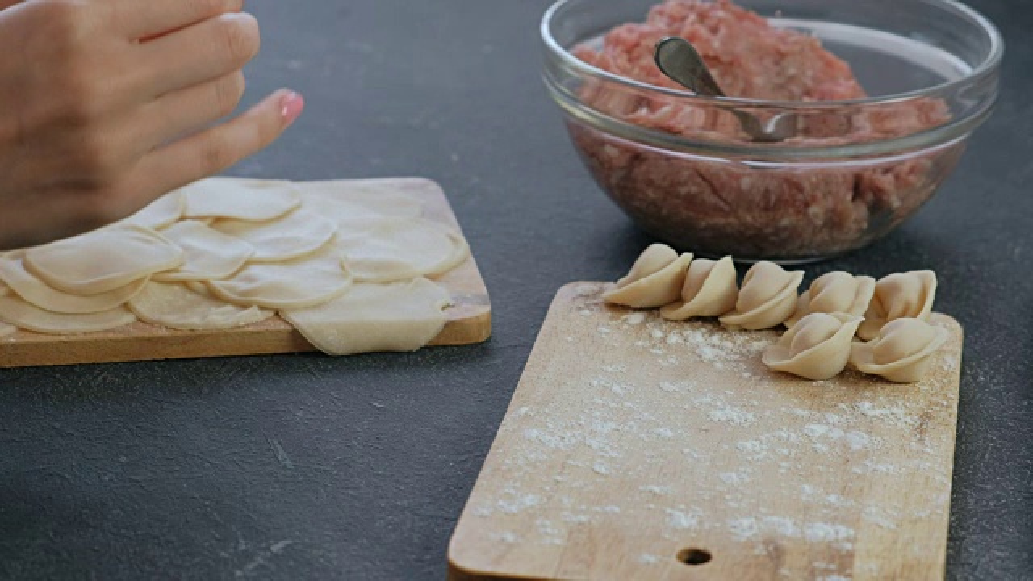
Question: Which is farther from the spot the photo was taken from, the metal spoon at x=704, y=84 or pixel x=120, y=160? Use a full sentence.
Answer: Measured from the camera, the farther of the metal spoon at x=704, y=84 and pixel x=120, y=160 is the metal spoon at x=704, y=84.

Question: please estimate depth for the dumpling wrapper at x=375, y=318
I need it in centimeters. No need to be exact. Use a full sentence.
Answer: From the lens, the dumpling wrapper at x=375, y=318 is about 102 cm away.

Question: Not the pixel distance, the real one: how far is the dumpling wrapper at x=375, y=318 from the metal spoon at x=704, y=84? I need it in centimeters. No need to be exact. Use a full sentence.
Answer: The segment joining the dumpling wrapper at x=375, y=318 and the metal spoon at x=704, y=84 has a length of 21 cm.

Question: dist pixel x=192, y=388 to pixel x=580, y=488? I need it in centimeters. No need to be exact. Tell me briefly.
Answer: The 3D distance between pixel x=192, y=388 and pixel x=580, y=488 comes to 20 cm.

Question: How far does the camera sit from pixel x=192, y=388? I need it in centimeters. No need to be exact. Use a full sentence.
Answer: From the viewpoint of this photo, pixel x=192, y=388 is 99 cm away.

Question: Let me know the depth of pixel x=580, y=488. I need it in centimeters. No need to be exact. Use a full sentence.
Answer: From the look of it, pixel x=580, y=488 is 90 cm from the camera.

